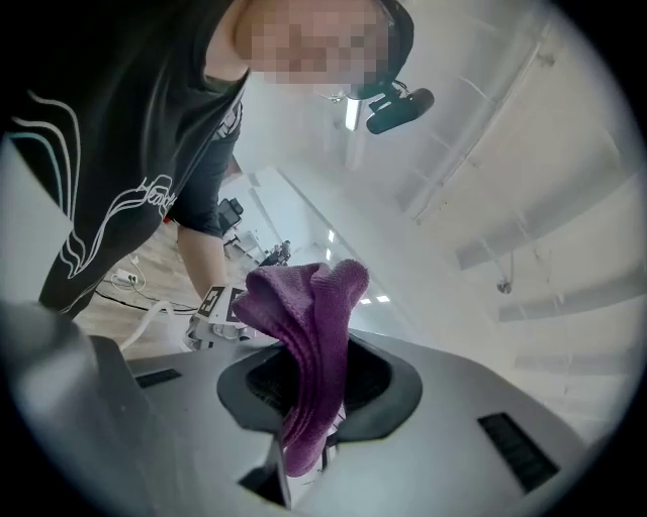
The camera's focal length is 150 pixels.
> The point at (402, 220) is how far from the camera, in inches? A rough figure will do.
Depth: 105 inches.
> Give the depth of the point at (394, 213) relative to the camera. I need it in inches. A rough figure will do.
The camera is 107 inches from the point at (394, 213).
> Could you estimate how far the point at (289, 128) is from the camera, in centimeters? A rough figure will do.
That's 276 centimeters.
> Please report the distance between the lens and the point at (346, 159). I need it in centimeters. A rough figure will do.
The depth is 287 centimeters.
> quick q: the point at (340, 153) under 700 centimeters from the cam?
Yes
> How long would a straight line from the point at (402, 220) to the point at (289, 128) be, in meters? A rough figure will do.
Roughly 3.10 meters in a straight line.
